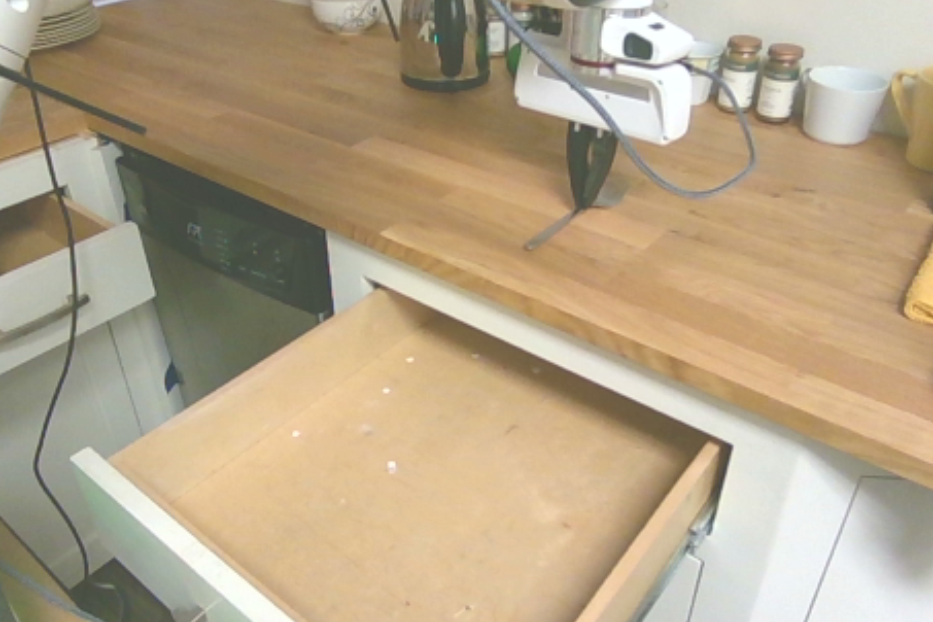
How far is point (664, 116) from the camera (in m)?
0.77
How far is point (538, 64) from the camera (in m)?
0.86
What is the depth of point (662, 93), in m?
0.76
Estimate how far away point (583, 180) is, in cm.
87.9
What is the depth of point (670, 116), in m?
0.76
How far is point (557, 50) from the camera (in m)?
0.83
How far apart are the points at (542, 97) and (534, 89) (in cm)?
1.4
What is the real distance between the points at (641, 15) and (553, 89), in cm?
12.5
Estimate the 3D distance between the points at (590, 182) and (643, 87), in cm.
12.6
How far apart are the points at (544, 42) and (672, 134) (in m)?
0.17
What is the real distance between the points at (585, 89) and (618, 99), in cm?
4.1
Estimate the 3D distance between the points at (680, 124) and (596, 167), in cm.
10.8
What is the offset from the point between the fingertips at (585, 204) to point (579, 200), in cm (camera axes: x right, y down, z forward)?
-0.8, -0.4, -0.8
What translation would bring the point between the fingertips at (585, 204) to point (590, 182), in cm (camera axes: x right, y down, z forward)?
-0.1, -2.2, -2.8
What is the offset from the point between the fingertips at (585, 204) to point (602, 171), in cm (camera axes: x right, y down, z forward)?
1.2, -3.3, -3.3
